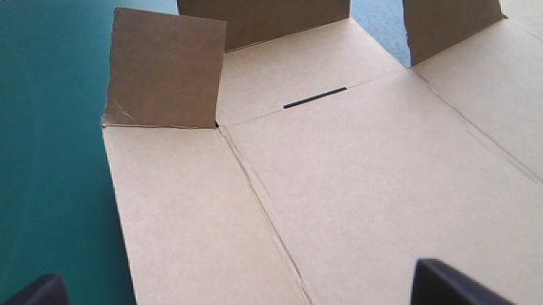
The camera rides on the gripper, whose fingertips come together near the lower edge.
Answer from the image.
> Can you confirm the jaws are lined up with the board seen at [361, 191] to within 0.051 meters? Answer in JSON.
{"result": false}
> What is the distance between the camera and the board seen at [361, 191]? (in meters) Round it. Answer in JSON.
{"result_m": 0.34}
